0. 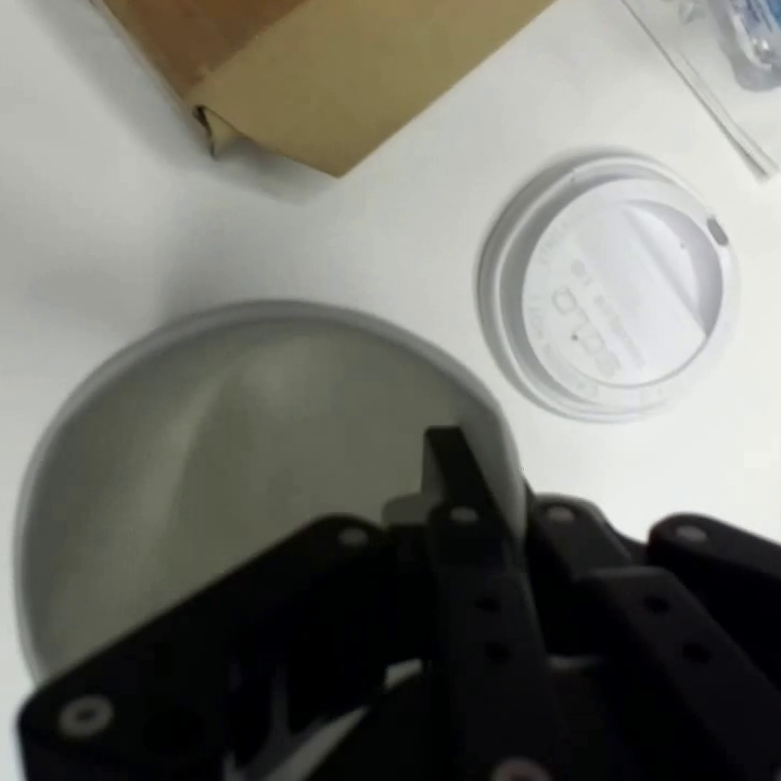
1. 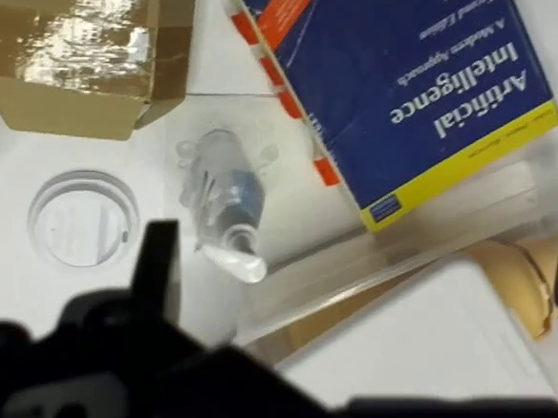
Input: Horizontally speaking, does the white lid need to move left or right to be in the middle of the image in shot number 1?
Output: right
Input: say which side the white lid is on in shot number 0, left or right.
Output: right
